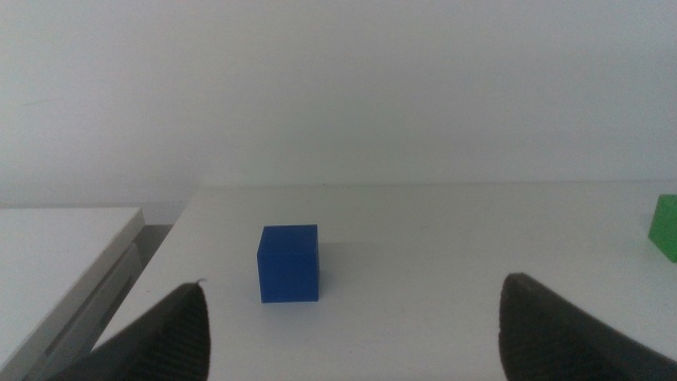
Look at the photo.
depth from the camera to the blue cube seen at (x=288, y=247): 0.414 m
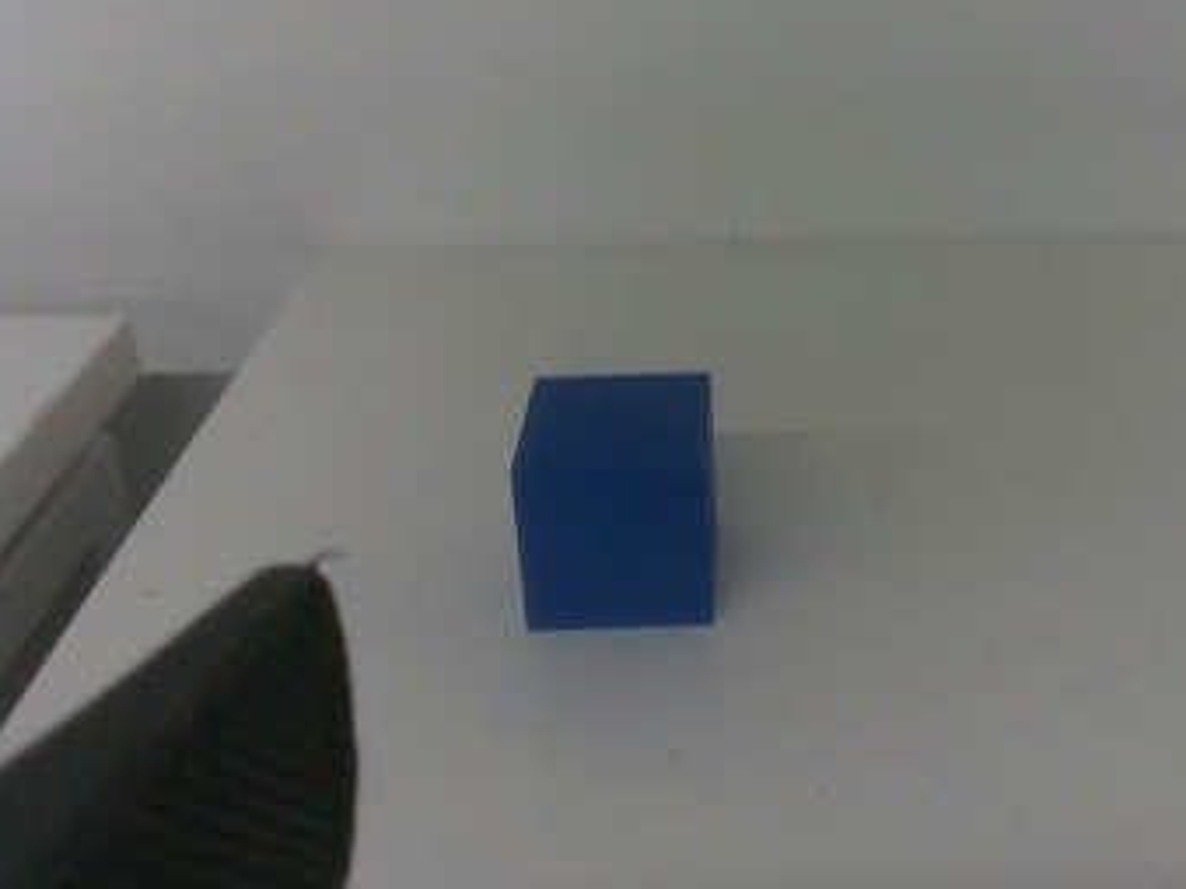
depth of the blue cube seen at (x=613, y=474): 0.402 m
